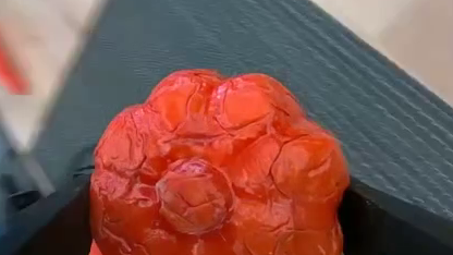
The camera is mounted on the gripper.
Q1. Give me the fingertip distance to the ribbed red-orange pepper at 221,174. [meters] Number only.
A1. 0.021

